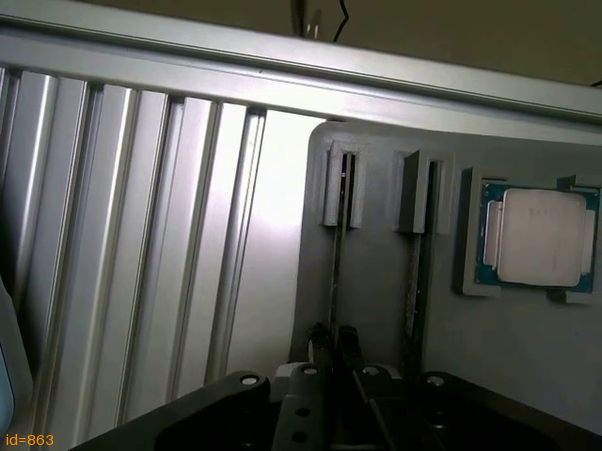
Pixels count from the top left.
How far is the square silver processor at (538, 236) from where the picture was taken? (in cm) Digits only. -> 16.5
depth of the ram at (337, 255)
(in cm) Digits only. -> 17.6
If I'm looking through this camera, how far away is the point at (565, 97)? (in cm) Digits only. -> 18.4
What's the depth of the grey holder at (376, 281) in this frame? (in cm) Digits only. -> 17.7
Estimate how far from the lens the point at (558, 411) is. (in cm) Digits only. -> 17.7
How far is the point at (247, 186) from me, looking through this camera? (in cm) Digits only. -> 18.4
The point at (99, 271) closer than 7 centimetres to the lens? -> Nope
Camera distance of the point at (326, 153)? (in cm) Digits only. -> 17.7
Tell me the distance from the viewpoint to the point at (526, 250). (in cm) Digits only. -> 16.5
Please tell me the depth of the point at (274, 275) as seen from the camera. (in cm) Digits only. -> 18.2
